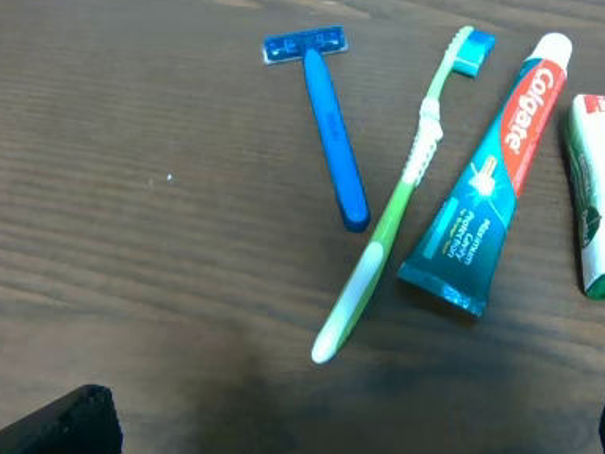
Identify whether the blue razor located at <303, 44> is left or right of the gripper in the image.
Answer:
left
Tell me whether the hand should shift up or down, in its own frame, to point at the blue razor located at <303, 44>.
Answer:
up
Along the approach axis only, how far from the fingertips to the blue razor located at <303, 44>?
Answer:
19.7 centimeters
